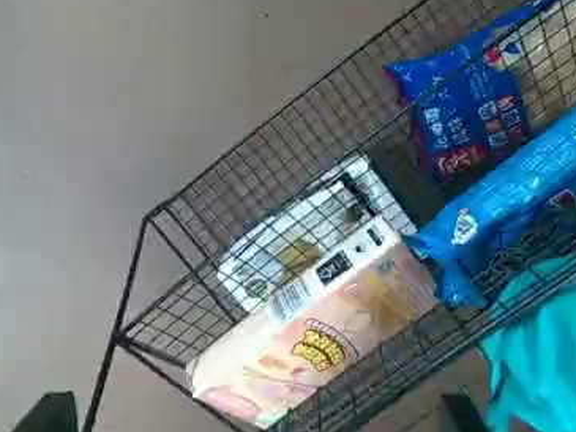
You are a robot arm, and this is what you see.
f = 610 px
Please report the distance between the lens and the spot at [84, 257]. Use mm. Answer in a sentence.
The spot at [84, 257] sits 578 mm from the camera.
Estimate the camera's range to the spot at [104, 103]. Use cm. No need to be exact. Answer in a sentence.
The spot at [104, 103] appears at a camera distance of 54 cm.
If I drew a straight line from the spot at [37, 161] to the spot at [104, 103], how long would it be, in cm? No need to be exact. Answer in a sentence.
Taking depth into account, the spot at [37, 161] and the spot at [104, 103] are 9 cm apart.
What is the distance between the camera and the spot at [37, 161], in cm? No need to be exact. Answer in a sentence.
The depth of the spot at [37, 161] is 56 cm.
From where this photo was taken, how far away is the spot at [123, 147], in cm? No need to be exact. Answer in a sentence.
The spot at [123, 147] is at a depth of 55 cm.
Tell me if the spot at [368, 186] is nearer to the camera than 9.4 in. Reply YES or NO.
NO.
